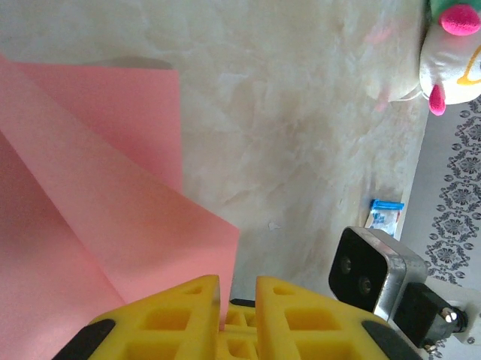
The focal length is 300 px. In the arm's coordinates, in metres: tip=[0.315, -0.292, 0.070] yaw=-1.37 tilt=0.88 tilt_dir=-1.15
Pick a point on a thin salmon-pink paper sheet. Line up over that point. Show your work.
Thin salmon-pink paper sheet: pixel (101, 234)
Going straight down, the gripper lands at: (158, 247)
Error right in the image ≈ -0.018 m
Error up in the image ≈ 0.010 m
Image right, in the arm's axes = (cos(yaw), sin(yaw)) = (cos(-1.37), sin(-1.37)) = (0.199, -0.980)
Image up, in the arm's axes = (-sin(yaw), cos(yaw)) = (0.980, 0.199)
Move = error right × image right + error up × image up = -0.018 × (0.199, -0.980) + 0.010 × (0.980, 0.199) = (0.006, 0.020) m
New position = tip + move = (0.315, -0.292) + (0.006, 0.020) = (0.321, -0.272) m
Distance to move = √(0.006² + 0.020²) = 0.021 m
Lined up to begin with (within 0.02 m)? 0.021 ≥ 0.02, so no
